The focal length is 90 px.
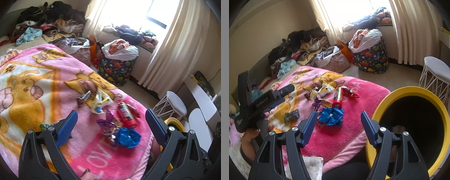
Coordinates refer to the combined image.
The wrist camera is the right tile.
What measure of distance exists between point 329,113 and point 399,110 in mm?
217

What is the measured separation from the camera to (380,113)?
0.560ft

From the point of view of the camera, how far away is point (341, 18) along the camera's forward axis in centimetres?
134.7

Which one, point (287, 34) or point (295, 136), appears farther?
point (287, 34)

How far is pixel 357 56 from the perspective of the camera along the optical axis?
3.688 feet

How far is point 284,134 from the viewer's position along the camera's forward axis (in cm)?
6.8

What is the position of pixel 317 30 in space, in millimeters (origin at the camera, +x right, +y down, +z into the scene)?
(-509, -1408, 1549)

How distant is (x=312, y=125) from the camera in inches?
3.94

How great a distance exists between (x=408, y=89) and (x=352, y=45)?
1.05 meters

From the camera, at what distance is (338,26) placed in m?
1.31

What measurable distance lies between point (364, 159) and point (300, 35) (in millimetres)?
1943

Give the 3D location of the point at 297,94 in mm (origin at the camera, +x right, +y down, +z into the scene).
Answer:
(-224, 18, 423)

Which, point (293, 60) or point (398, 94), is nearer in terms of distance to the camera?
point (398, 94)

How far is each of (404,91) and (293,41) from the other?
1.89 m

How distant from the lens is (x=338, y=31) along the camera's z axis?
4.526 feet

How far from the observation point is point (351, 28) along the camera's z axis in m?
1.28

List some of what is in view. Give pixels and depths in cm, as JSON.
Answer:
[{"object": "crumpled blue wrapper", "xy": [331, 116], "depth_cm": 23.7}, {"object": "dark wrapper", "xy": [291, 115], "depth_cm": 28.7}]

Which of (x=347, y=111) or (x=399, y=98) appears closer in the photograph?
(x=399, y=98)
